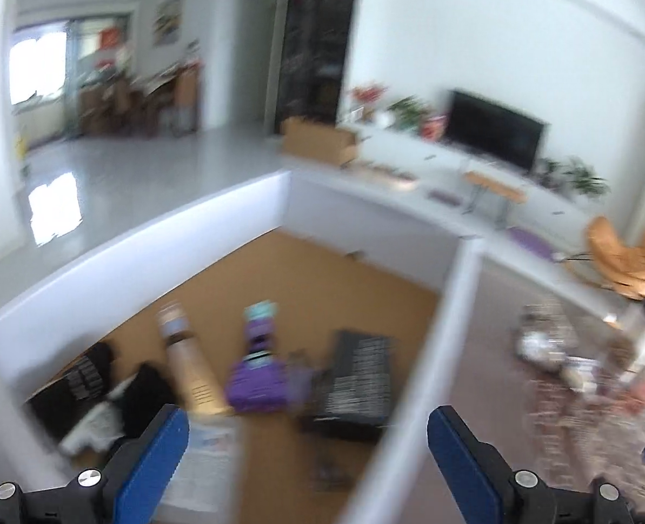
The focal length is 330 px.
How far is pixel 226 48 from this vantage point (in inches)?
137.26

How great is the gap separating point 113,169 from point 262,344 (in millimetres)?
3011

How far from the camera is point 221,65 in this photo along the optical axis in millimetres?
3578

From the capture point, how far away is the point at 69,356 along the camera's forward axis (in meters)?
0.25

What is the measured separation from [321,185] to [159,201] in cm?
184.5

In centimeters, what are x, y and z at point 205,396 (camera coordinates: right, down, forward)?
(-10.0, 11.1, 25.3)

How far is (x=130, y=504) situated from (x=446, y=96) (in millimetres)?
3155

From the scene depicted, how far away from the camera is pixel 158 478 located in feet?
0.22

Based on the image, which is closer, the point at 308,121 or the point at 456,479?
the point at 456,479

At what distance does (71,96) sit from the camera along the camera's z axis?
333.7cm

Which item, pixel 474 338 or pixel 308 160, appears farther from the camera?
pixel 308 160

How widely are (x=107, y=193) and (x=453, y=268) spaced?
8.016ft

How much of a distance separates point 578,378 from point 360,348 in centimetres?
30.7

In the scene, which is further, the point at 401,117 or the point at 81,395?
the point at 401,117

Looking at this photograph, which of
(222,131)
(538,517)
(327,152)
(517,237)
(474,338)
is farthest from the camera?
(222,131)

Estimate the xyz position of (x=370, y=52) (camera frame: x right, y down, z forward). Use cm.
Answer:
(46.6, -202.1, 270.9)

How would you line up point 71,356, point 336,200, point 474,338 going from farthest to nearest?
point 336,200 > point 474,338 > point 71,356

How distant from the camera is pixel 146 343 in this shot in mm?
297

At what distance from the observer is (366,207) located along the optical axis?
1.546 ft

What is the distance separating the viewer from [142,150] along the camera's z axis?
9.872ft

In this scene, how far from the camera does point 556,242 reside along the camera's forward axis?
2287 mm

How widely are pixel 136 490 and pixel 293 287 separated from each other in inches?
14.03

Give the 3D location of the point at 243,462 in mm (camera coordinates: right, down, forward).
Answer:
(-59, 148, 211)
